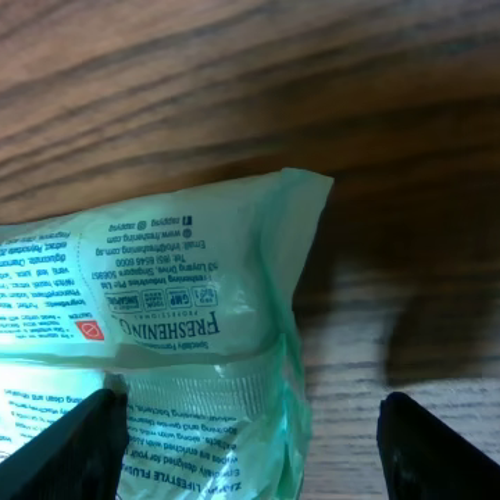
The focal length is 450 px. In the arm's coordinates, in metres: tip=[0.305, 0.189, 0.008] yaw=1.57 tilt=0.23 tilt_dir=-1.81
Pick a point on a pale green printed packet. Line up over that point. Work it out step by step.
Pale green printed packet: at (131, 292)
Where the gripper would land: (255, 413)
Gap right in the picture ≈ -0.023 m
Gap up in the picture ≈ 0.027 m
Picture right, in the arm's axes = (cos(yaw), sin(yaw)) = (cos(1.57), sin(1.57)) = (0.001, 1.000)
Picture up, in the arm's axes = (-sin(yaw), cos(yaw)) = (-1.000, 0.001)
Move = gap right × picture right + gap up × picture up = -0.023 × (0.001, 1.000) + 0.027 × (-1.000, 0.001) = (-0.027, -0.023) m
Target = tip + move = (0.305, 0.189) + (-0.027, -0.023) = (0.278, 0.166) m
Length of the move = √((-0.027)² + (-0.023)²) = 0.035 m
Lined up before the move (within 0.02 m)? 0.035 ≥ 0.02, so no
